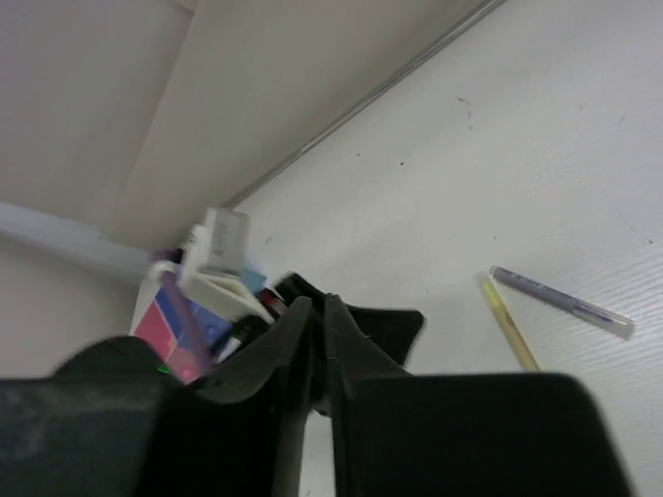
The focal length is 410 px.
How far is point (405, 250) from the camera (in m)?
0.47
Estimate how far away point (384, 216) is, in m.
0.52
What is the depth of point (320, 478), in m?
0.42
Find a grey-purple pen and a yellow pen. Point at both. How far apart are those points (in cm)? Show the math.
Grey-purple pen: pixel (595, 315), depth ≈ 31.3 cm
Yellow pen: pixel (493, 300), depth ≈ 37.1 cm
Gap in the image plane ≈ 5.6 cm
Depth gap = 37.1 - 31.3 = 5.8 cm
Total distance = √(gap in the image plane² + depth gap²) = √(5.6² + 5.8²) = 8.1 cm
